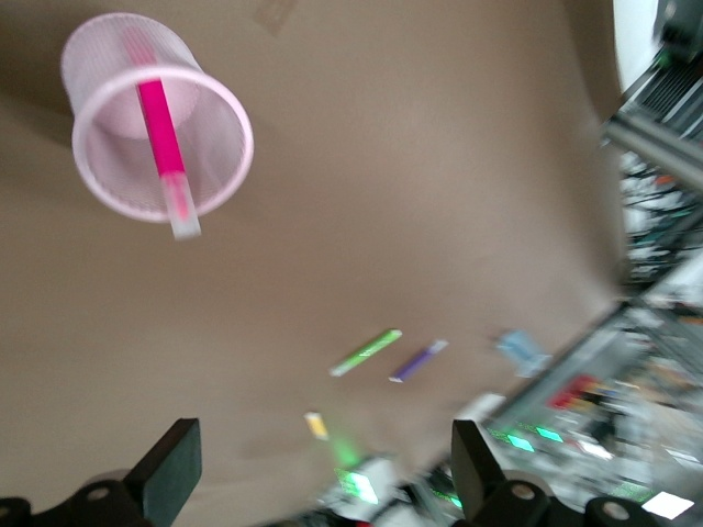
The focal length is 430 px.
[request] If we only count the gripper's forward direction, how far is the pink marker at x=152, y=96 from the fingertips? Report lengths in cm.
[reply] approx. 9.7 cm
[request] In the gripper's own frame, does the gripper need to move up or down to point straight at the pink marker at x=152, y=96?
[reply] up
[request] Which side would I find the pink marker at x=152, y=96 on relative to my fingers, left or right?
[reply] left
